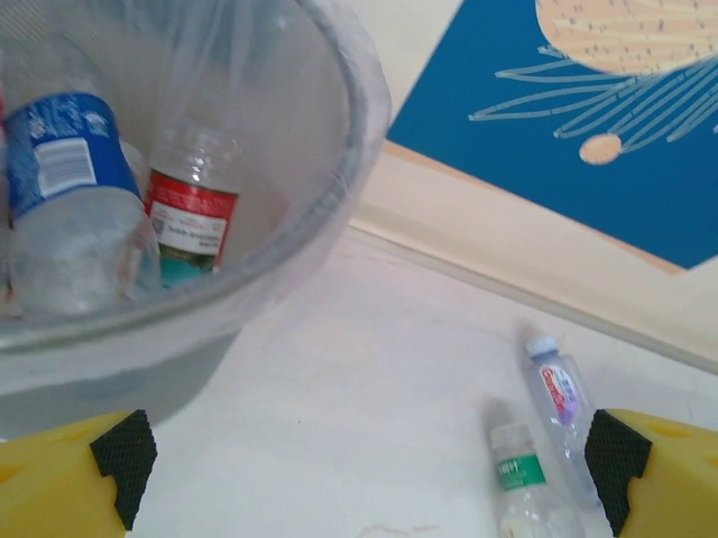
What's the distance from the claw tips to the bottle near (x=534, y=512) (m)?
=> My estimate: 0.376 m.
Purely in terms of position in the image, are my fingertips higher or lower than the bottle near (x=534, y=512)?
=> The fingertips are higher in the image.
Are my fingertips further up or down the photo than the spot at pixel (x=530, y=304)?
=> In the photo, the fingertips appear further down.
